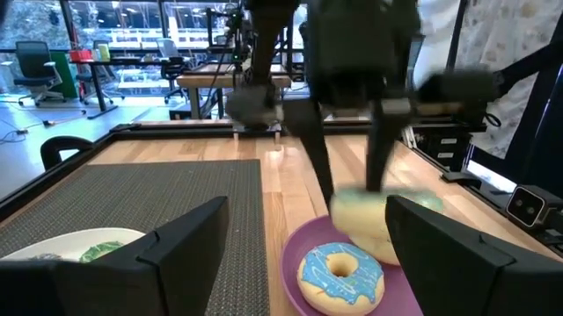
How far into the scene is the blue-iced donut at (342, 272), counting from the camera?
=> The depth is 0.3m.
